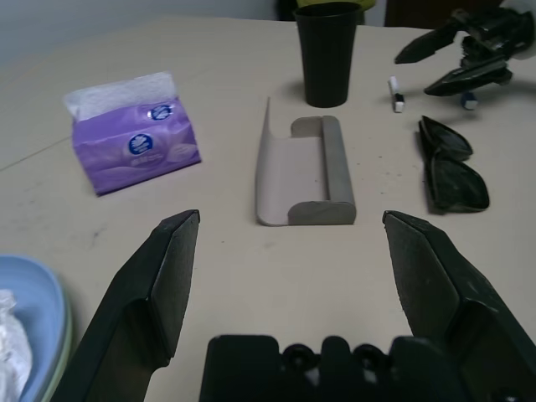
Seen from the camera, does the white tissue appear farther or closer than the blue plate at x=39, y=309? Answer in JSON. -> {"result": "farther"}
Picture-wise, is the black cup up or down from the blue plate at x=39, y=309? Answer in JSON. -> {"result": "up"}
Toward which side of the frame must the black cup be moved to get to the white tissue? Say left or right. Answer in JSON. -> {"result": "left"}
